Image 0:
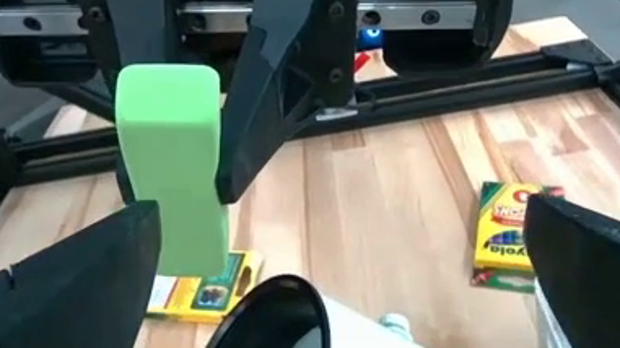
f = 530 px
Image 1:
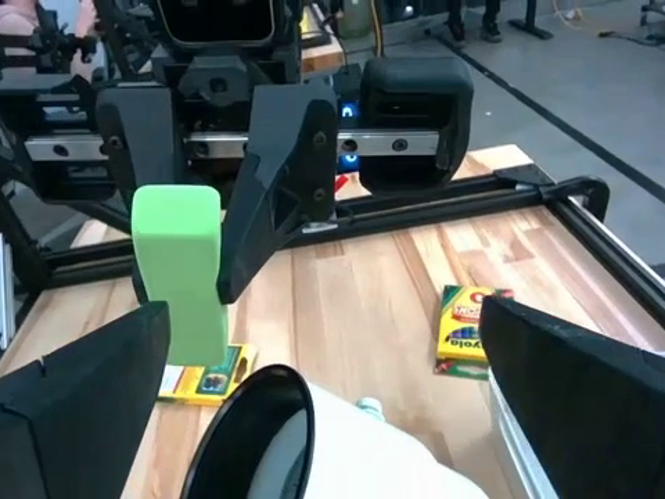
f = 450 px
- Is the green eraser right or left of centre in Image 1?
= left
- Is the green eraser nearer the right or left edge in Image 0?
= left
